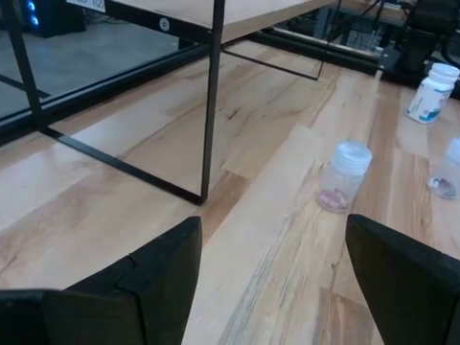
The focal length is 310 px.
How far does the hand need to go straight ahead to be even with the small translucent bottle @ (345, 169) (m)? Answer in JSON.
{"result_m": 0.159}

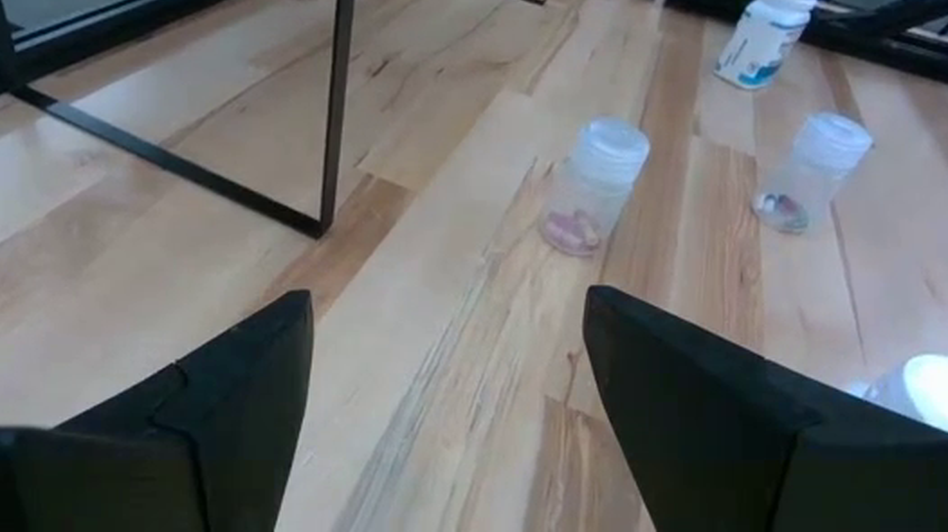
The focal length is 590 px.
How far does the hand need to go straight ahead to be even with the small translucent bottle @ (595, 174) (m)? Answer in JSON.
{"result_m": 0.157}

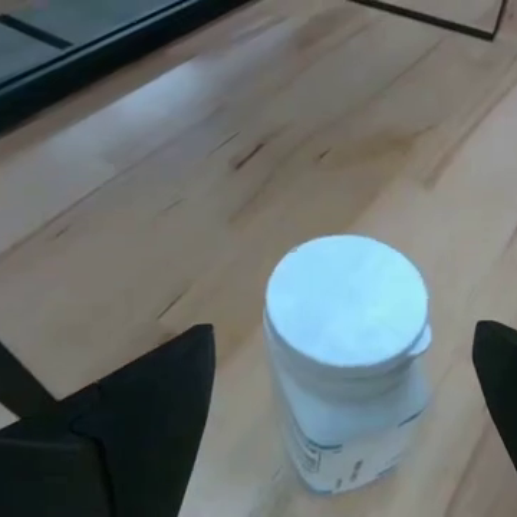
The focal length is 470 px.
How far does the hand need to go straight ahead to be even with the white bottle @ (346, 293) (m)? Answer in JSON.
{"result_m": 0.006}

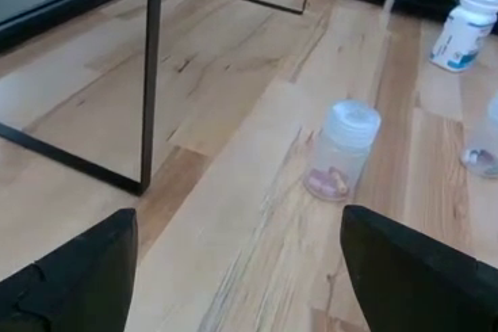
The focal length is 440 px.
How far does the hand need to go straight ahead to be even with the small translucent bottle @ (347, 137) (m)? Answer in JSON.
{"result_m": 0.158}

